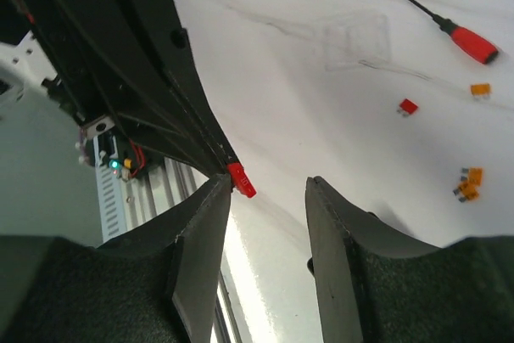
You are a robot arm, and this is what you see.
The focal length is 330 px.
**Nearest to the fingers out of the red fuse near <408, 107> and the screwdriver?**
Closest is the red fuse.

